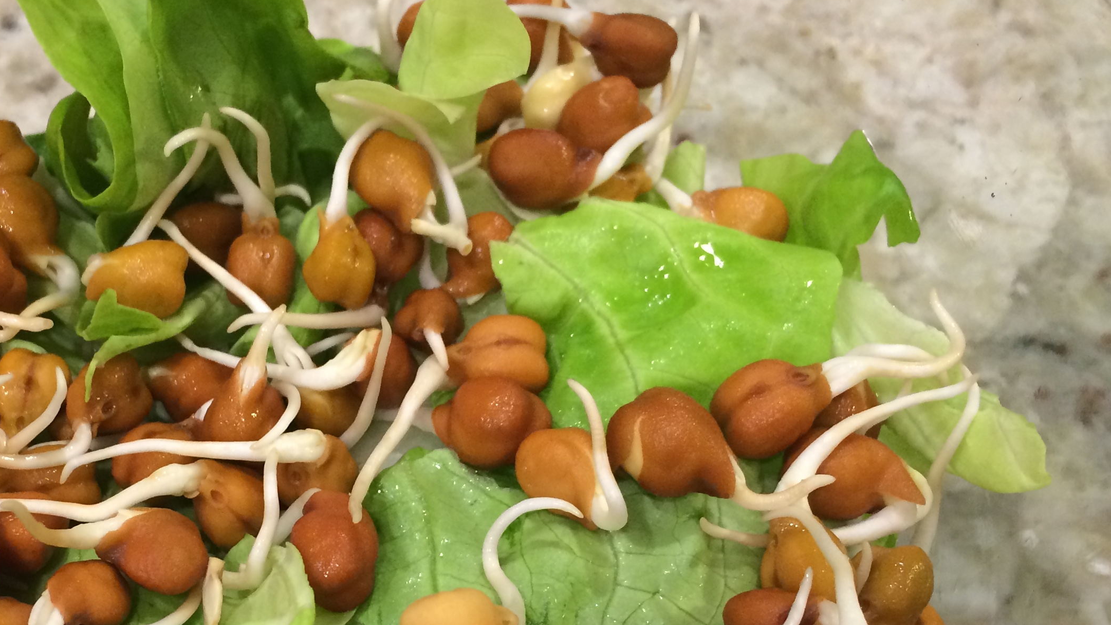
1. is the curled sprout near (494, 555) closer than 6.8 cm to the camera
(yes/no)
no
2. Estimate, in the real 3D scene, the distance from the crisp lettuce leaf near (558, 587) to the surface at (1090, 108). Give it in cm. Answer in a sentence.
The crisp lettuce leaf near (558, 587) and the surface at (1090, 108) sit about 7.4 cm from each other.
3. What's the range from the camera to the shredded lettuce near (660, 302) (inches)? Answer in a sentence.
Measured from the camera, the shredded lettuce near (660, 302) is 5.9 in away.
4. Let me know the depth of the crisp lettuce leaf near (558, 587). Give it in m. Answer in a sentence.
In camera coordinates, the crisp lettuce leaf near (558, 587) has a depth of 0.140 m.
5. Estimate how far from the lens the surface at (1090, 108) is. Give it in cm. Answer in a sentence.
Along the camera's viewing axis, the surface at (1090, 108) is 15.7 cm out.
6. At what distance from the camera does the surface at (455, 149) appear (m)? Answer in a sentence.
The z-distance from the camera to the surface at (455, 149) is 0.156 m.
